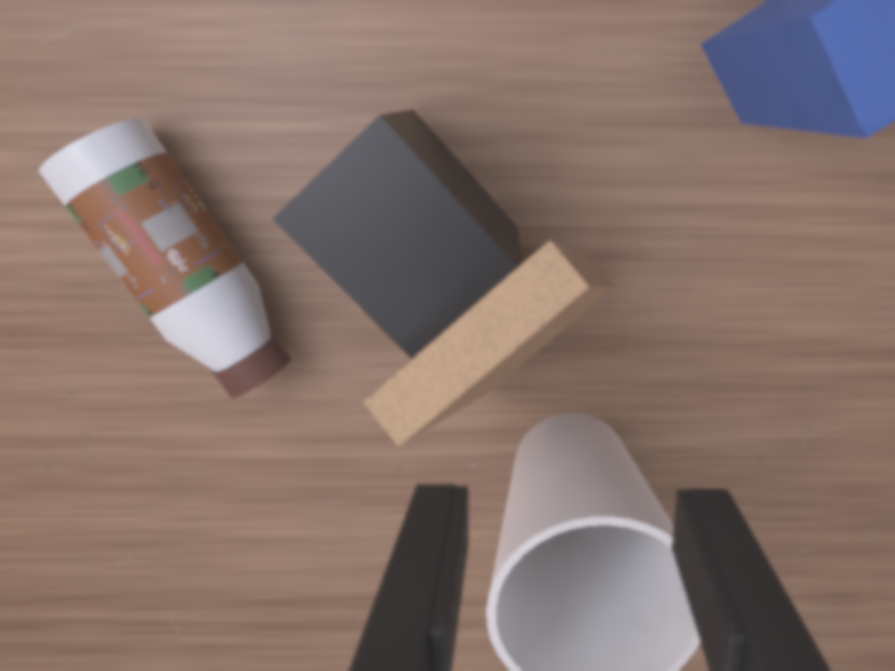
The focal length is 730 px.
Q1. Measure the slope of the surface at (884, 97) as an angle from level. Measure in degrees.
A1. 0

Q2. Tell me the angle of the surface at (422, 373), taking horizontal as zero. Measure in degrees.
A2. 19

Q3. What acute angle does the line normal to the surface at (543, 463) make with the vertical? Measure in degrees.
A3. 84

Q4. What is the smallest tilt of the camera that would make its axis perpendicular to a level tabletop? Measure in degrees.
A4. 19

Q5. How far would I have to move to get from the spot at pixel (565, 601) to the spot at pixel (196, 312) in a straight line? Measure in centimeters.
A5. 19

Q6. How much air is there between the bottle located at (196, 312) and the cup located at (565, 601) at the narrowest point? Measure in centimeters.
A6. 11

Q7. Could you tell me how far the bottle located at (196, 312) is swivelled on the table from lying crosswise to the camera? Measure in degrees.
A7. 59

